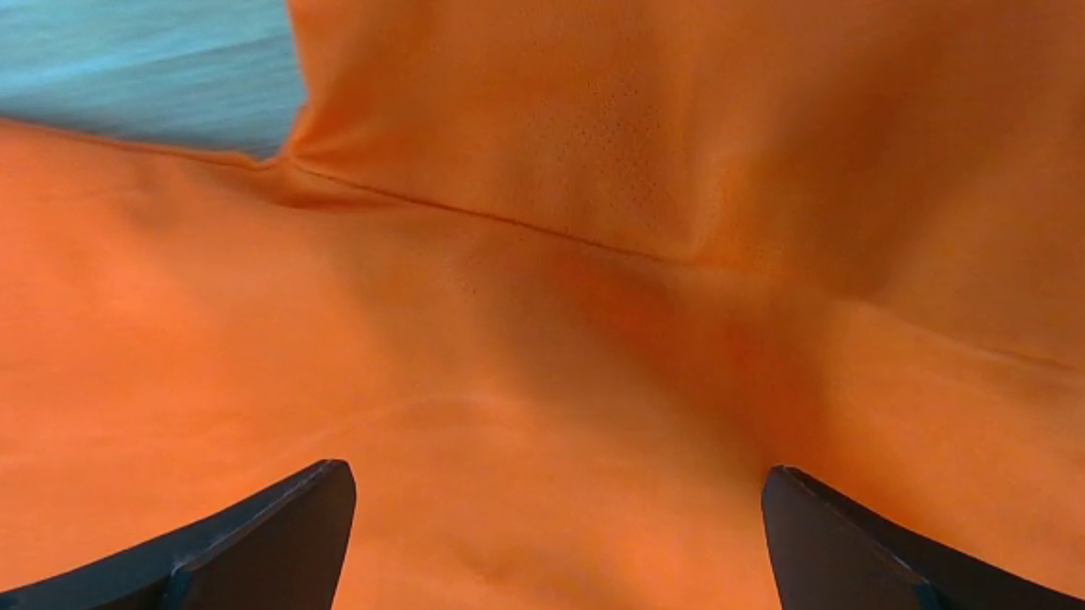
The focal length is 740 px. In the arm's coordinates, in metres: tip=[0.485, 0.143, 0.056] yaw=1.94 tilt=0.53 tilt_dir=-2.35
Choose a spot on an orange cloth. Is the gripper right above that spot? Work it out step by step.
Orange cloth: pixel (624, 226)
Spot straight below the gripper: (588, 410)
Gap right in the image ≈ 0.008 m
Gap up in the image ≈ 0.045 m
Image right, in the arm's axes = (cos(yaw), sin(yaw)) = (cos(1.94), sin(1.94)) = (-0.361, 0.933)
Image up, in the arm's axes = (-sin(yaw), cos(yaw)) = (-0.933, -0.361)
Move = gap right × image right + gap up × image up = 0.008 × (-0.361, 0.933) + 0.045 × (-0.933, -0.361) = (-0.045, -0.009) m
New position = tip + move = (0.485, 0.143) + (-0.045, -0.009) = (0.440, 0.134) m
Distance to move = √((-0.045)² + (-0.009)²) = 0.046 m
Lined up (within 0.02 m)? 0.046 ≥ 0.02, so no
